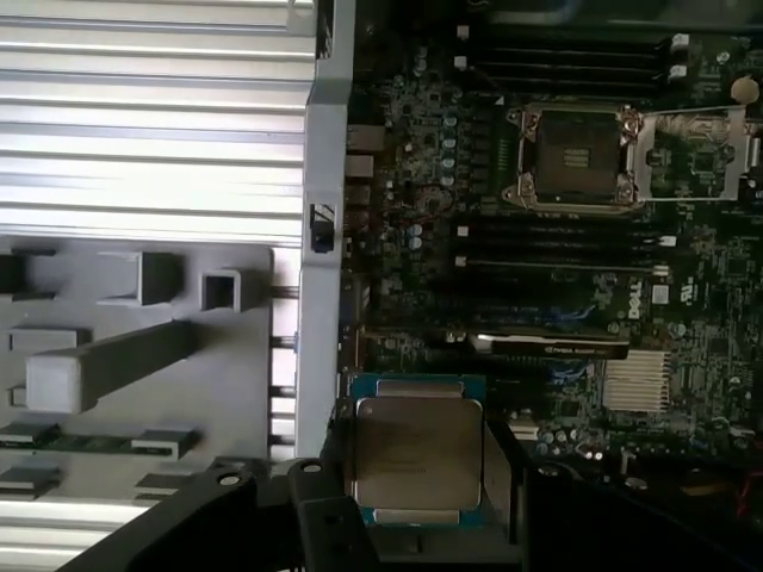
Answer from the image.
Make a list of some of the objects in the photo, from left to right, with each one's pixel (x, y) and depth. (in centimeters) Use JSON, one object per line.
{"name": "metal CPU socket", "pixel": [419, 459], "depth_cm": 15.8}
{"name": "green computer motherboard", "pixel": [571, 222], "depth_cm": 33.7}
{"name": "metal CPU socket", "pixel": [571, 159], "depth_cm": 33.3}
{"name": "silver heatsink", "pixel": [639, 383], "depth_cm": 33.8}

